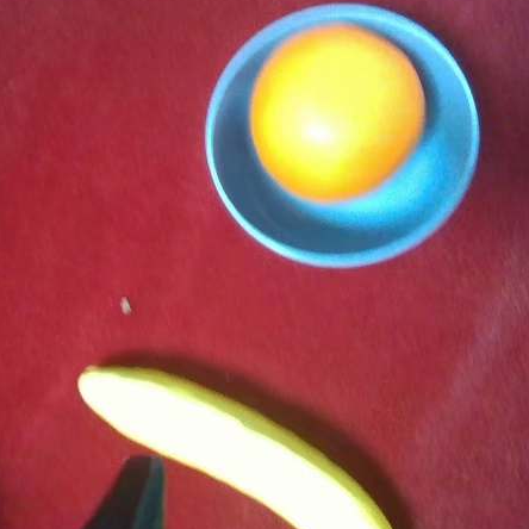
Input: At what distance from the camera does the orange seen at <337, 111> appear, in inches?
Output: 12.8 in
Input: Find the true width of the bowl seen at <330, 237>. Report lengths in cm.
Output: 12.6 cm
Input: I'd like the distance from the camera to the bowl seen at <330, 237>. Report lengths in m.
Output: 0.358 m
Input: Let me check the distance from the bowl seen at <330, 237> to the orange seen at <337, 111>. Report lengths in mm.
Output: 64 mm
